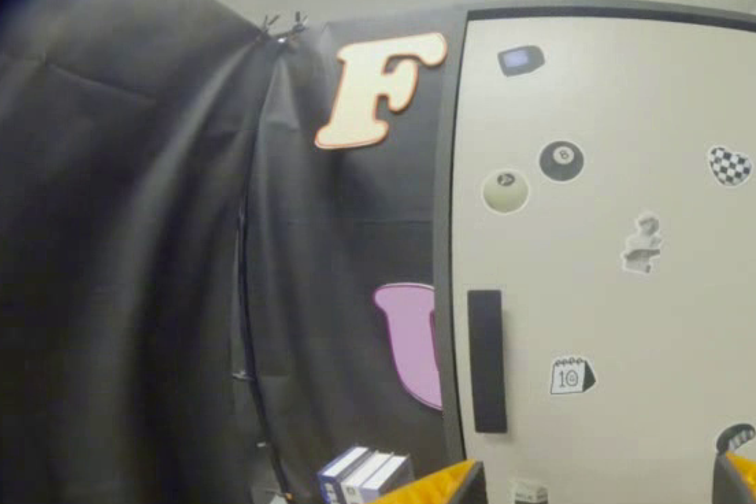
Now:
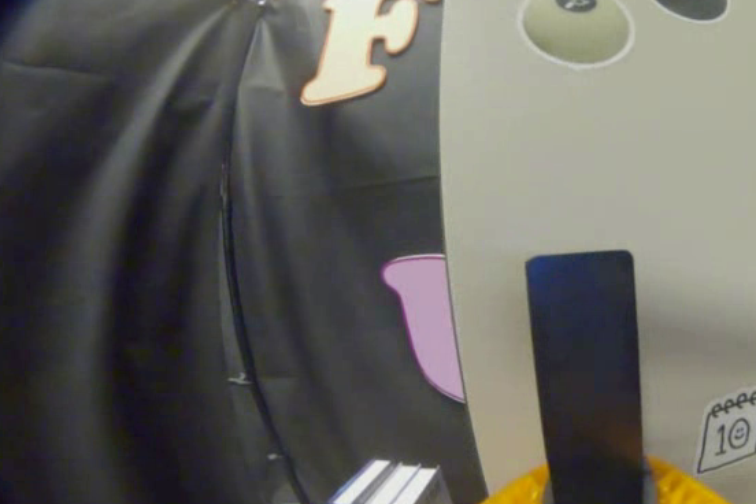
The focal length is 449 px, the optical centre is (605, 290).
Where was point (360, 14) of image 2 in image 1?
[369, 70]
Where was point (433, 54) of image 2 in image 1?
[427, 119]
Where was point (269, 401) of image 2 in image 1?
[264, 395]
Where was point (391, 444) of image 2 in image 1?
[367, 437]
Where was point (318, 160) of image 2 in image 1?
[325, 195]
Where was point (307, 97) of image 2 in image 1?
[320, 141]
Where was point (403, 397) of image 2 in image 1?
[382, 401]
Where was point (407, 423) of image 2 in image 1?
[383, 422]
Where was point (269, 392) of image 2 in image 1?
[265, 387]
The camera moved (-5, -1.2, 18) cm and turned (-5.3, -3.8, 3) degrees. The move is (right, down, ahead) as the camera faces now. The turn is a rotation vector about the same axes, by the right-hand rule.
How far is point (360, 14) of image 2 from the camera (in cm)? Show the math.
In image 1: (369, 70)
Lens distortion: too large to triangulate
Estimated depth ≈ 59.6 cm
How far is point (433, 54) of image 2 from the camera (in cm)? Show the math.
In image 1: (427, 119)
Lens distortion: too large to triangulate
Estimated depth ≈ 61.5 cm
